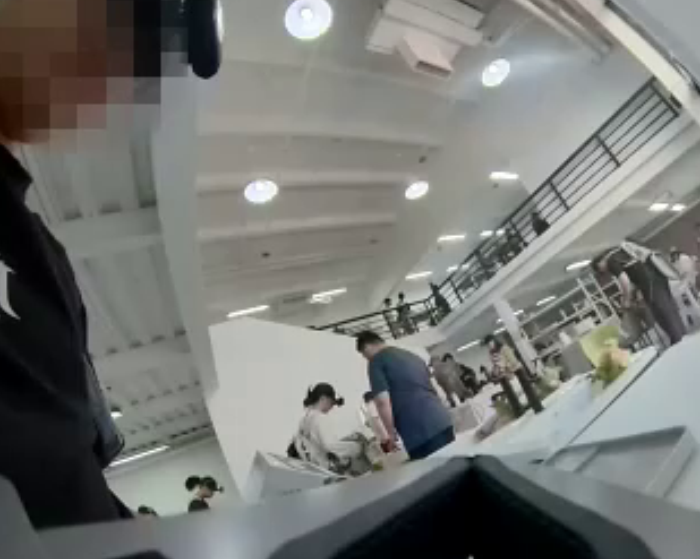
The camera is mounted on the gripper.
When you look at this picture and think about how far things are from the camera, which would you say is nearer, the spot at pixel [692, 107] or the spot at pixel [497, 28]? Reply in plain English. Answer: Comparing the spot at pixel [692, 107] and the spot at pixel [497, 28], the smaller distance from the camera belongs to the spot at pixel [692, 107].
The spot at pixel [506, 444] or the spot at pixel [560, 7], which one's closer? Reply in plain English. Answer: Out of the spot at pixel [560, 7] and the spot at pixel [506, 444], closest to the camera is the spot at pixel [506, 444].
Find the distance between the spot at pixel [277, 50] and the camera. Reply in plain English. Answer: The spot at pixel [277, 50] sits 11.7 feet from the camera.
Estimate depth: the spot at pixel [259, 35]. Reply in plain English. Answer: Judging by eye, the spot at pixel [259, 35] is 11.1 feet from the camera.
